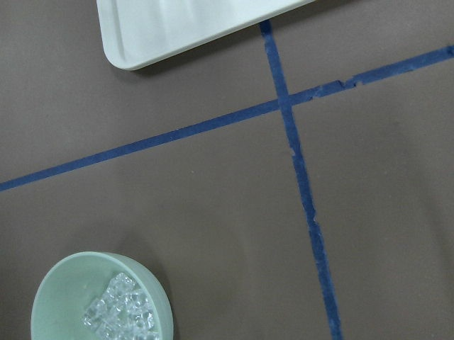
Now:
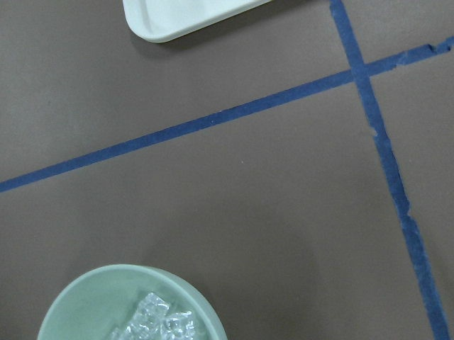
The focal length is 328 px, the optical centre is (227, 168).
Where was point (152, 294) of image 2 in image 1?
[122, 273]
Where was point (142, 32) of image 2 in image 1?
[117, 61]
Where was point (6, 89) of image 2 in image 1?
[14, 103]
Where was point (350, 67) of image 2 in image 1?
[277, 97]
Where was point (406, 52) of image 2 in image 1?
[321, 86]
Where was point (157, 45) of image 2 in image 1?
[130, 72]
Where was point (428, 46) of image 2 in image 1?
[338, 82]
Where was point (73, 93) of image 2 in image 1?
[65, 109]
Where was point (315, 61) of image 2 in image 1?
[251, 91]
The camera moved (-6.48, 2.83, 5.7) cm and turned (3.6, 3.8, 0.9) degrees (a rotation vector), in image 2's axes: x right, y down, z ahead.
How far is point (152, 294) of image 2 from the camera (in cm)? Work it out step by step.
Same point in image 1: (122, 273)
Lens distortion: small
Corrected for the turn = (122, 273) rotated by (-3.6, -3.8, -0.9) degrees = (97, 301)
Disparity in x = 97 - 152 = -55 px
Pixels from centre = 97 - 227 = -130 px
Depth = (focal length × move right - pixels from centre × move ahead) / disparity = (328 × (-6.48) - (-130) × 5.7) / (-55) = (-2125.44 - (-741)) / (-55) = -1384.44 / (-55) = 25.2 cm
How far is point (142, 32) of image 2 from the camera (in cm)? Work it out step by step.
Same point in image 1: (117, 61)
Lens distortion: small
Corrected for the turn = (117, 61) rotated by (-3.6, -3.8, -0.9) degrees = (93, 83)
Disparity in y = 83 - 32 = 51 px
Pixels from centre = 83 - 168 = -85 px
Depth = (focal length × move down - pixels from centre × move ahead) / disparity = (328 × 2.83 - (-85) × 5.7) / 51 = (928.24 - (-484.5)) / 51 = 1412.74 / 51 = 27.7 cm
